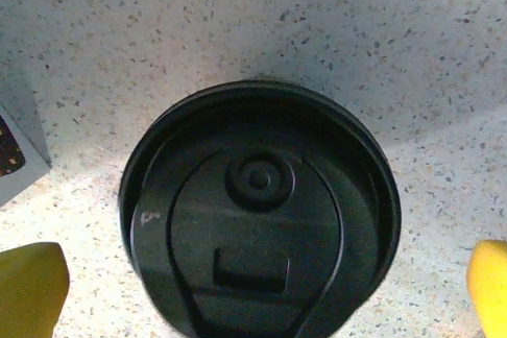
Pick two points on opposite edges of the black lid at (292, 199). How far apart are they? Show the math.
True size ≈ 7.8 cm
Edges: (141, 276), (382, 155)
Size in pixels = √((382 - 141)² + (276 - 155)²) = 270 px
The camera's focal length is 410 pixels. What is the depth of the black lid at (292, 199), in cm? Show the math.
Depth = focal length · true size / size in pixels = 410 · 7.8 / 270 = 11.8 cm
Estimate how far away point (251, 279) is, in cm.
11.8
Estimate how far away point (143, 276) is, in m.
0.118
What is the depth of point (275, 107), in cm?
11.5
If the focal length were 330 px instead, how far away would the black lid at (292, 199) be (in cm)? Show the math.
Depth = focal length · true size / size in pixels = 330 · 7.8 / 270 = 9.5 cm
